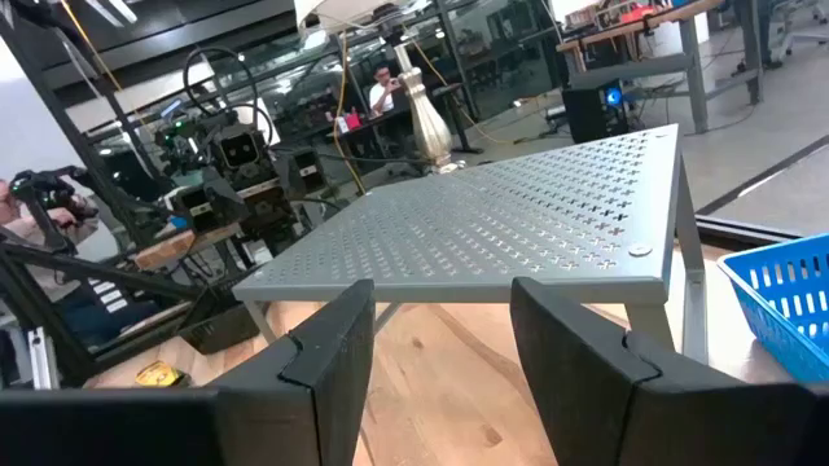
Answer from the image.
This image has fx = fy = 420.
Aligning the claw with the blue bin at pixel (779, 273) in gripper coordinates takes 9.3 inches to the right and 2.8 inches down.
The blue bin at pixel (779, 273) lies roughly 11.6 inches from the fingertips.
